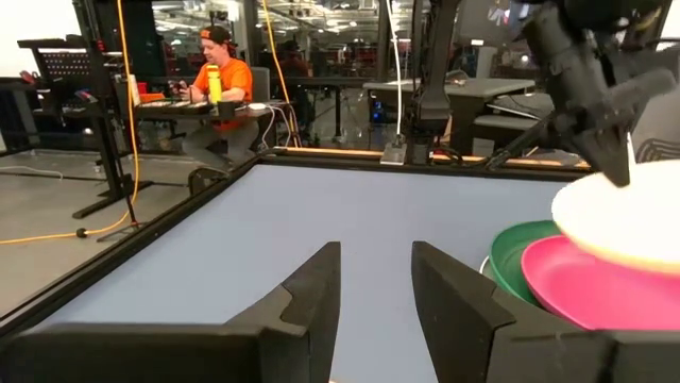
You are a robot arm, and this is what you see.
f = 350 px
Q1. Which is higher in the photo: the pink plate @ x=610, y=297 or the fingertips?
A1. the fingertips

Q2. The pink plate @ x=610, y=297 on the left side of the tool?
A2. no

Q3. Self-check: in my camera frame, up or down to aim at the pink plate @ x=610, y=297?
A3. down

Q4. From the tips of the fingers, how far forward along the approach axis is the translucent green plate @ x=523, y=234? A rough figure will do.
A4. 28 centimetres

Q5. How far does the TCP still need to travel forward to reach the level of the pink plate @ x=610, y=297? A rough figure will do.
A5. 19 centimetres

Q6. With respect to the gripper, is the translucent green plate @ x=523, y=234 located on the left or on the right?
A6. right

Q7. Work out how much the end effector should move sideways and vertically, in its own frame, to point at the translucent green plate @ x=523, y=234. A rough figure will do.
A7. right by 21 centimetres, then down by 13 centimetres

